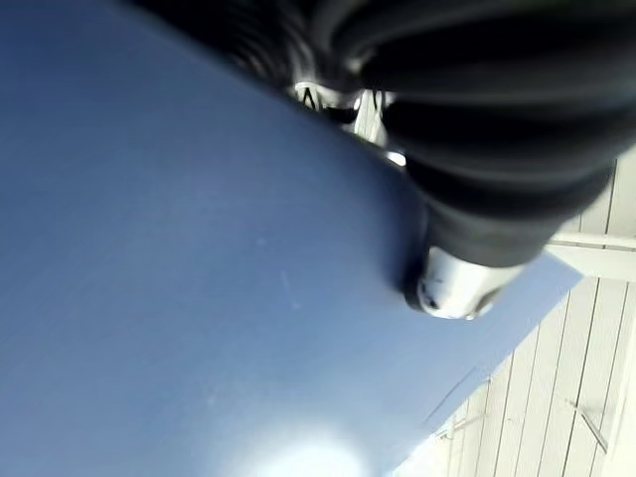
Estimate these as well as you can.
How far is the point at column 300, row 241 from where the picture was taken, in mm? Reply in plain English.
Along the camera's viewing axis, the point at column 300, row 241 is 61 millimetres out.
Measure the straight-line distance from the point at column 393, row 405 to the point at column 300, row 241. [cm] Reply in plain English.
The straight-line distance between the point at column 393, row 405 and the point at column 300, row 241 is 11.0 centimetres.
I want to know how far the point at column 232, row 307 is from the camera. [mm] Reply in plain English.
The distance from the camera to the point at column 232, row 307 is 68 millimetres.
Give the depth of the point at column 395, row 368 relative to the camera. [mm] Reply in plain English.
Measured from the camera, the point at column 395, row 368 is 111 millimetres away.
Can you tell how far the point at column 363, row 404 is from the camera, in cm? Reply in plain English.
From the viewpoint of this photo, the point at column 363, row 404 is 13.1 centimetres away.
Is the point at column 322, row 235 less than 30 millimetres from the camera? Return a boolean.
False
